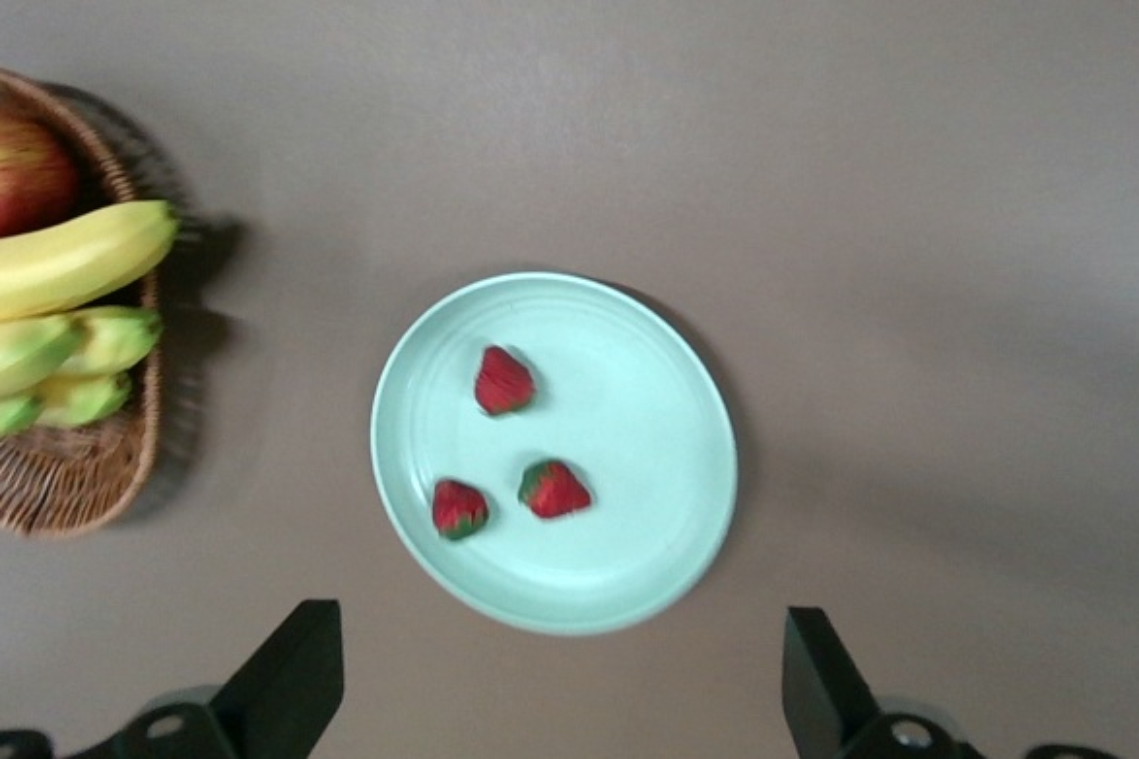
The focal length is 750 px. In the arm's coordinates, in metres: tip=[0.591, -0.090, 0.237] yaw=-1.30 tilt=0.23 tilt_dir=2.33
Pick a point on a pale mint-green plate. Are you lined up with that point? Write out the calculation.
Pale mint-green plate: pixel (629, 410)
Where the gripper would land: (681, 399)
Gap right in the picture ≈ -0.028 m
Gap up in the picture ≈ -0.008 m
Picture right, in the arm's axes = (cos(yaw), sin(yaw)) = (cos(-1.30), sin(-1.30)) = (0.267, -0.964)
Picture up, in the arm's axes = (-sin(yaw), cos(yaw)) = (0.964, 0.267)
Move = gap right × picture right + gap up × picture up = -0.028 × (0.267, -0.964) + (-0.008) × (0.964, 0.267) = (-0.015, 0.025) m
Target = tip + move = (0.591, -0.090) + (-0.015, 0.025) = (0.576, -0.065) m
Distance to move = √((-0.015)² + 0.025²) = 0.029 m
Lined up (within 0.02 m)? 0.029 ≥ 0.02, so no
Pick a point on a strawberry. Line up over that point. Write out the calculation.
Strawberry: pixel (552, 492)
Where the gripper would land: (681, 399)
Gap right in the picture ≈ -0.067 m
Gap up in the picture ≈ -0.049 m
Picture right, in the arm's axes = (cos(yaw), sin(yaw)) = (cos(-1.30), sin(-1.30)) = (0.267, -0.964)
Picture up, in the arm's axes = (-sin(yaw), cos(yaw)) = (0.964, 0.267)
Move = gap right × picture right + gap up × picture up = -0.067 × (0.267, -0.964) + (-0.049) × (0.964, 0.267) = (-0.065, 0.052) m
Target = tip + move = (0.591, -0.090) + (-0.065, 0.052) = (0.526, -0.038) m
Distance to move = √((-0.065)² + 0.052²) = 0.083 m
Lined up before the move (within 0.02 m)? 0.083 ≥ 0.02, so no
